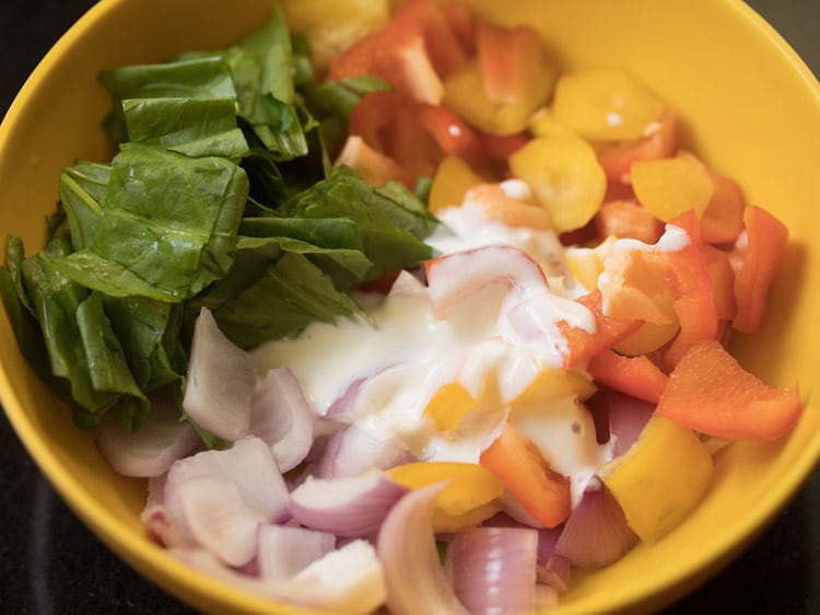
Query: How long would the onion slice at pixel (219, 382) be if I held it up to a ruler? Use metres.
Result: Approximately 0.03 metres.
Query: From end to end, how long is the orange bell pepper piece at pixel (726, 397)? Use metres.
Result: Approximately 0.03 metres.
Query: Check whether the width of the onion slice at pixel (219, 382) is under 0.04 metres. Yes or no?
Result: Yes.
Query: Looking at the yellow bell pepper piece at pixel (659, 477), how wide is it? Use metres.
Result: Approximately 0.02 metres.
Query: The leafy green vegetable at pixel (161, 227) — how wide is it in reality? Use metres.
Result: Approximately 0.04 metres.
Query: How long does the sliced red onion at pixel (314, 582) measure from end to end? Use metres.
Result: Approximately 0.05 metres.
